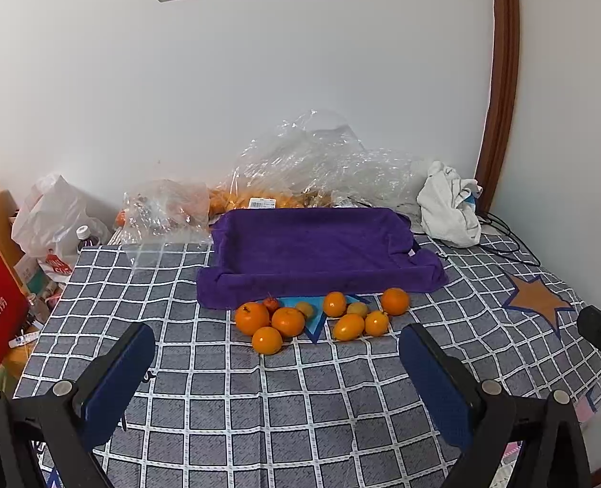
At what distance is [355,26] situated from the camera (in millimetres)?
504

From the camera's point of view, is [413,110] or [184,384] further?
[413,110]

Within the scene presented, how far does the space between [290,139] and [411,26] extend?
0.41 meters

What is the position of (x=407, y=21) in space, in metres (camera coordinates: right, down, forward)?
(0.259, -0.510, 0.502)

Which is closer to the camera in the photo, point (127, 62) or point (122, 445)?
point (122, 445)

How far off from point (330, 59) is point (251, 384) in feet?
2.03

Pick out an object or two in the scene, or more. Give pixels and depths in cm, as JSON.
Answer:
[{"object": "purple tray", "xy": [316, 249], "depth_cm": 51.7}, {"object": "checked cloth", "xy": [283, 411], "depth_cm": 26.3}, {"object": "oranges", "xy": [289, 322], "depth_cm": 34.6}]

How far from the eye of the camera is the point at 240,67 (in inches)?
20.79

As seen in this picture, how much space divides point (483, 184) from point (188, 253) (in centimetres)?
80.8

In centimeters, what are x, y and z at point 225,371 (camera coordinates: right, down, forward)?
(-8.3, 14.6, 30.4)

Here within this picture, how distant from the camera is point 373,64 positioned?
560 mm

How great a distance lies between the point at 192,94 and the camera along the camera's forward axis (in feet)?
1.78

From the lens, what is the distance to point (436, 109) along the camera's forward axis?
0.64 m

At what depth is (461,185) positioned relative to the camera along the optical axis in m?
0.56

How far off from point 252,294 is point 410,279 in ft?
0.78

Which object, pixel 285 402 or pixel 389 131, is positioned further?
pixel 389 131

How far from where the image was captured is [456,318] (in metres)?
0.38

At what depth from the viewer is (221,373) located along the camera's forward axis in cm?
30.0
